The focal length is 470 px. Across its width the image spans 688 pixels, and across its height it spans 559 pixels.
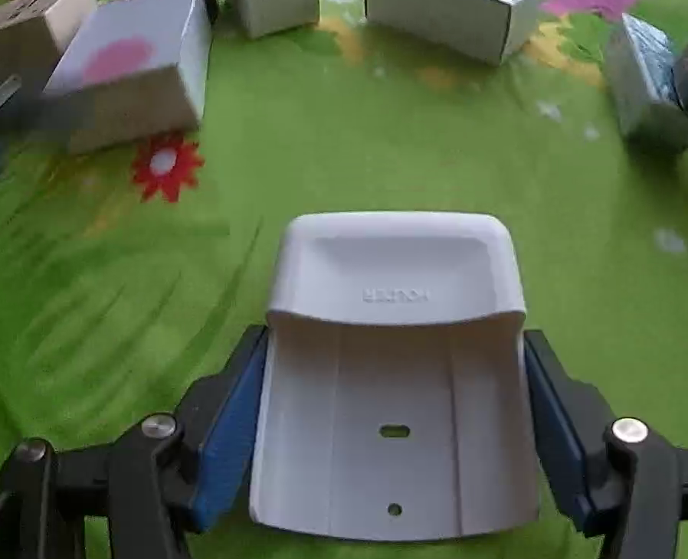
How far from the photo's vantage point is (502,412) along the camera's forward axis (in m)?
0.103

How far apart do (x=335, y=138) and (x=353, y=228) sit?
0.072m

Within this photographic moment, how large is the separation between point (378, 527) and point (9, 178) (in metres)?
0.215

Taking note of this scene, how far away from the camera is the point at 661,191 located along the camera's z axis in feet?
0.492

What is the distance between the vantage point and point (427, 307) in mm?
107

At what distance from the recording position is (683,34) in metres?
0.198

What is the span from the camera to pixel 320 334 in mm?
112

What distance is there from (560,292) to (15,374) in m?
0.180

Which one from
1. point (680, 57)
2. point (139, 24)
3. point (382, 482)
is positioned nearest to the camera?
point (382, 482)

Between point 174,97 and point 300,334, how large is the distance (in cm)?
11.8

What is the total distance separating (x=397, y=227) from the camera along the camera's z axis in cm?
11.7

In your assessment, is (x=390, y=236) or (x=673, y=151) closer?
(x=390, y=236)

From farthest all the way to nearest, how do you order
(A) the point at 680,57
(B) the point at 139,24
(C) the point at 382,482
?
(B) the point at 139,24
(A) the point at 680,57
(C) the point at 382,482

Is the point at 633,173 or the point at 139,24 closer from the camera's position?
the point at 633,173

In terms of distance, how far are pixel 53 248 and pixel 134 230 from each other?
0.037 m

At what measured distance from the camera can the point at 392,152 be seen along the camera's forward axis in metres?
0.171

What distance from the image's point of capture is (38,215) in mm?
168

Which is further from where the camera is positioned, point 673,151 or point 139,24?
point 139,24

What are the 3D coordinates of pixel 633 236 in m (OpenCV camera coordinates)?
(0.100, -0.013, 0.141)

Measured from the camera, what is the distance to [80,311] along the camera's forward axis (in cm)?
14.2

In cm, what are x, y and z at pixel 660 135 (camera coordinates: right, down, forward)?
(12.7, -5.5, 15.2)

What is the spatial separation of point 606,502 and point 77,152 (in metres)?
0.222

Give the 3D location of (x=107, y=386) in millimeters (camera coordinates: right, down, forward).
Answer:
(-72, 34, 128)
